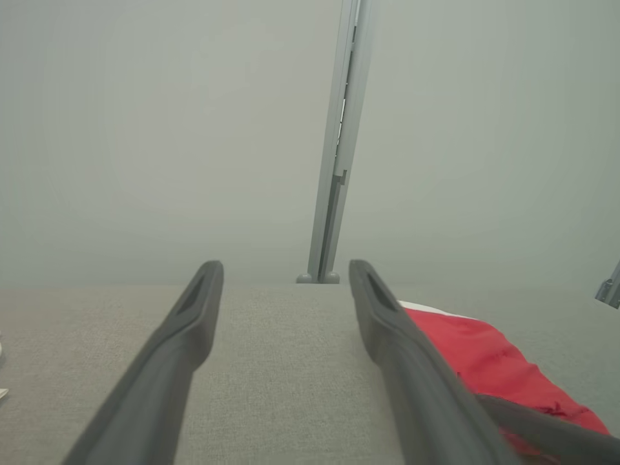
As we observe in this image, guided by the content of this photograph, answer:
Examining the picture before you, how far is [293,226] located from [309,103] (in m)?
0.267

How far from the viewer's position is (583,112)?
0.787 m

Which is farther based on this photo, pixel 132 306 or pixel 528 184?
pixel 528 184

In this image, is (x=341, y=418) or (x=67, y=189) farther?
(x=67, y=189)

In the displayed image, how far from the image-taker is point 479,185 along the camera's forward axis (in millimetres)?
800

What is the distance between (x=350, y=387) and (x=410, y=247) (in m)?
0.583

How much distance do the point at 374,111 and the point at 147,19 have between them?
1.530ft

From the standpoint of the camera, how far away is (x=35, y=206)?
0.557m

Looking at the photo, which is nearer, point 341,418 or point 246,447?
point 246,447

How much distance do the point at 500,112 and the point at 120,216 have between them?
87.1cm

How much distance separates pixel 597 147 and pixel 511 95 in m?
0.308

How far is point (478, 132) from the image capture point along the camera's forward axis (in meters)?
0.753

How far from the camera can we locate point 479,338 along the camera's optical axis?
0.322 m

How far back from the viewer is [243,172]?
2.144 feet

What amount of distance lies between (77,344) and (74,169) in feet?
1.330

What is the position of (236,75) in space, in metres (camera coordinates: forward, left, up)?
(0.586, 0.140, 0.299)

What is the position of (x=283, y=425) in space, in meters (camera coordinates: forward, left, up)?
(0.246, 0.021, -0.149)

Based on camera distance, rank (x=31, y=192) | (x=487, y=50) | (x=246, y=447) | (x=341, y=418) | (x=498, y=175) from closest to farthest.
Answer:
(x=246, y=447) < (x=341, y=418) < (x=31, y=192) < (x=487, y=50) < (x=498, y=175)

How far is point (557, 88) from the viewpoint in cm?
75.3

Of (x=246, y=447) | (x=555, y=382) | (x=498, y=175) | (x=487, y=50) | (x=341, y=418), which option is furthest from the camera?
(x=498, y=175)

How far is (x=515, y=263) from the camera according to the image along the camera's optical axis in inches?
35.57

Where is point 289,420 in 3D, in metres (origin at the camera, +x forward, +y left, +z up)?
(0.250, 0.016, -0.148)

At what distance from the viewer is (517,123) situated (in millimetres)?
764
